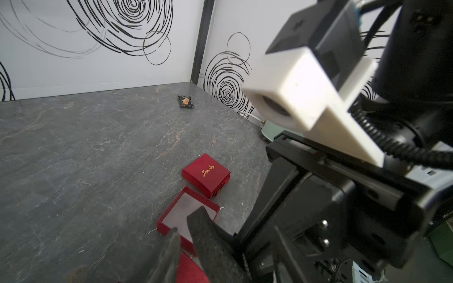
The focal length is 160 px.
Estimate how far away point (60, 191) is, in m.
0.269
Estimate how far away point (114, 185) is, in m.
0.305
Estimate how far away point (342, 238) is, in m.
0.106
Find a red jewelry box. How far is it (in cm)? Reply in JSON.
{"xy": [205, 173], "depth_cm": 36.9}
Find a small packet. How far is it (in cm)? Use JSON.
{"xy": [184, 99], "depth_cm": 60.8}
